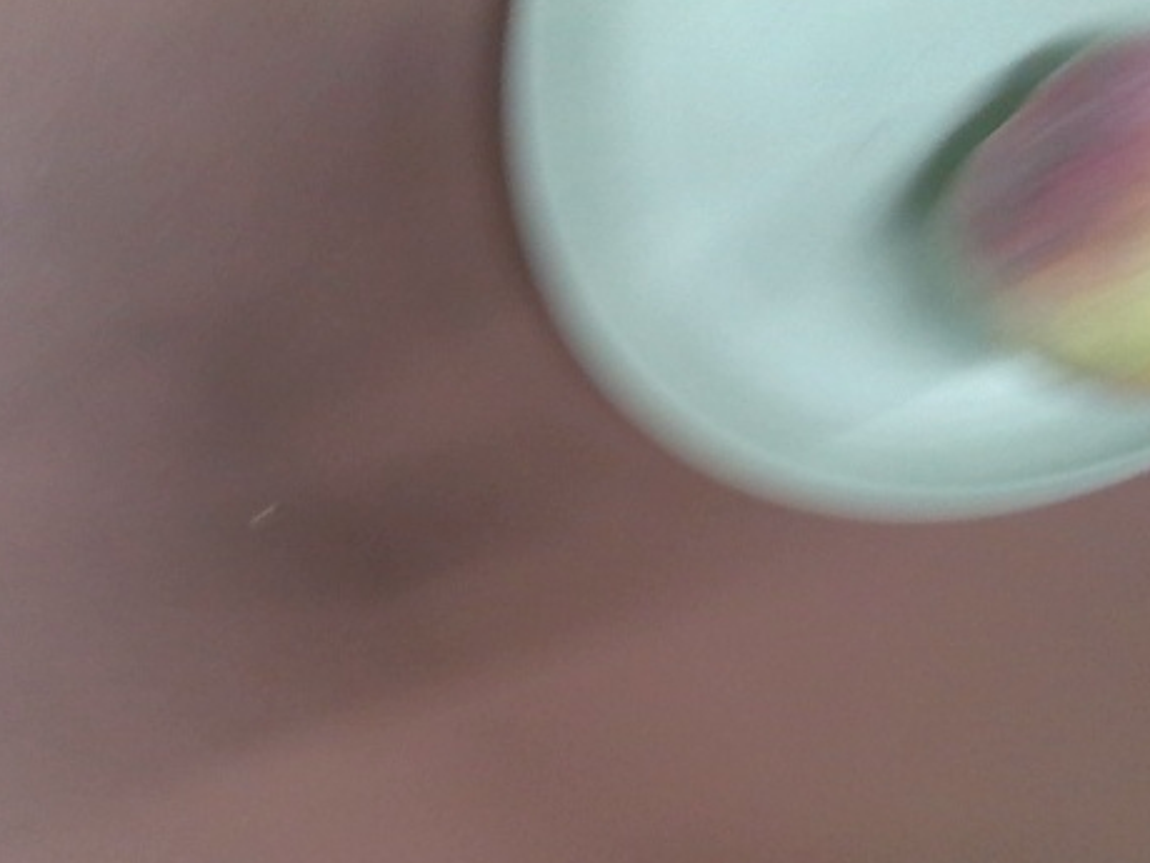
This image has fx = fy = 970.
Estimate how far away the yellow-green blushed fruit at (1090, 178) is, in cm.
20.6
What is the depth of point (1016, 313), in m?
0.213
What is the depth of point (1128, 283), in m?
0.196
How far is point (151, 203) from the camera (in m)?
0.272
